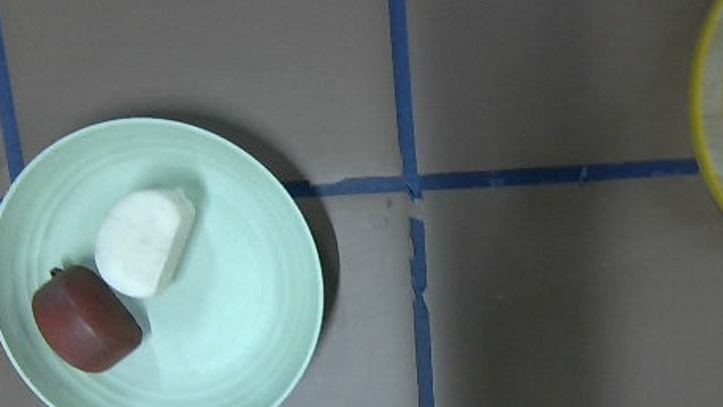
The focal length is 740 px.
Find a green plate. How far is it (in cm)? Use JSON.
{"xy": [232, 330], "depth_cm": 46.7}
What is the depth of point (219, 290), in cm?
46.3
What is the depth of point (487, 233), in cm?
46.3
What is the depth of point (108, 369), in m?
0.464
